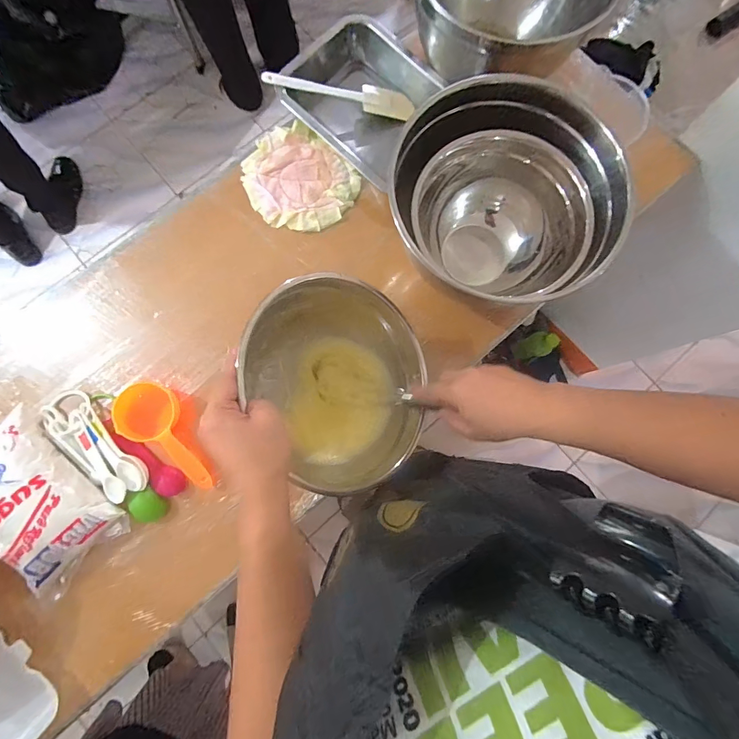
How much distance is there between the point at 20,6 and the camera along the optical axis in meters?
1.213

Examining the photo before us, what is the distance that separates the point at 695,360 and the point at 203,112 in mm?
1878

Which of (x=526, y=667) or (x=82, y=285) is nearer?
(x=526, y=667)

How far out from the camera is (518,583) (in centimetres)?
20.4

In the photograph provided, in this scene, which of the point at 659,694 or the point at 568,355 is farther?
the point at 568,355

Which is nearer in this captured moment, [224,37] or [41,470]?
[41,470]

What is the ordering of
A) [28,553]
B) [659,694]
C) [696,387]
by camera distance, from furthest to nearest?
[696,387], [28,553], [659,694]

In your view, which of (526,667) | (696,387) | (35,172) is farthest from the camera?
(696,387)

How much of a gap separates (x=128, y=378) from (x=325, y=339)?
0.280 m

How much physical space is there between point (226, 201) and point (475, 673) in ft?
1.997

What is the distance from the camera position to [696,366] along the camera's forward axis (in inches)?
51.36

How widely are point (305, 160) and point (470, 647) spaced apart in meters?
0.609

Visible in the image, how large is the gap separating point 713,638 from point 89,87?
2.030 meters

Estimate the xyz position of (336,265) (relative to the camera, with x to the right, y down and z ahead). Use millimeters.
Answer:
(-51, -160, 600)

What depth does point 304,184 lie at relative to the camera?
0.579 metres

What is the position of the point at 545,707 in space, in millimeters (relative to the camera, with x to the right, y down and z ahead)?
(76, 146, 171)

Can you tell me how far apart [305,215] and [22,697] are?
2.339 ft

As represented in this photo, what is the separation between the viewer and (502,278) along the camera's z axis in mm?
547

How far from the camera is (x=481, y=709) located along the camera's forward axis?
180mm

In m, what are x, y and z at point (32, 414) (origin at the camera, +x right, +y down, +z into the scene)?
(-0.438, 0.058, 0.506)

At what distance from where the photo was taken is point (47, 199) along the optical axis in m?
1.175

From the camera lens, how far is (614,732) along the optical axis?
0.511ft

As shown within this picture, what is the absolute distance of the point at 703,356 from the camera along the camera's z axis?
1.297 m
